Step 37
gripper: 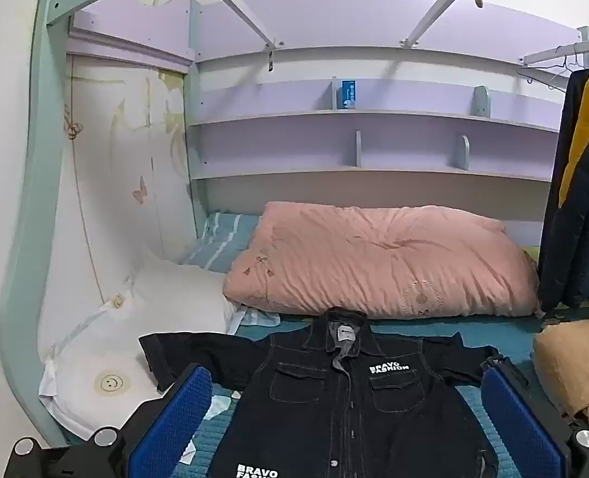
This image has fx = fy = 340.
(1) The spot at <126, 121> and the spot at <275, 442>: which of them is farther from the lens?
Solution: The spot at <126, 121>
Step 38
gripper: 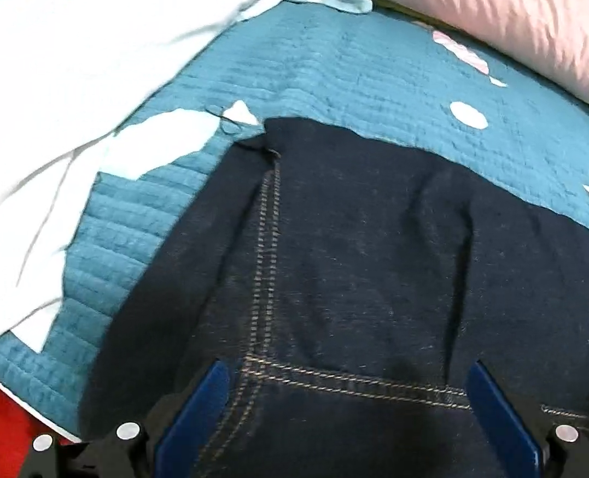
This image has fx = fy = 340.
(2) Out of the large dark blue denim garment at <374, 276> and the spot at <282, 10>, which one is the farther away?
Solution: The spot at <282, 10>
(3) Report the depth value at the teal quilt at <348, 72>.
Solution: 0.30 m
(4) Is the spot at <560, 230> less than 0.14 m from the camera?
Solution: No
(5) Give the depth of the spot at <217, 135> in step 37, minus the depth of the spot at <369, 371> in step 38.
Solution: 1.29 m
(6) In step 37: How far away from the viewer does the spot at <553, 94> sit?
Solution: 1.15 m
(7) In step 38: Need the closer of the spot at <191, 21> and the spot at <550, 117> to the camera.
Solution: The spot at <191, 21>
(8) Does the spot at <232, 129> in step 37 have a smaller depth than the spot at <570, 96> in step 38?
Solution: No
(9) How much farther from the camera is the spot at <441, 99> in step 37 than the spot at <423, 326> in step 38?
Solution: 1.10 m
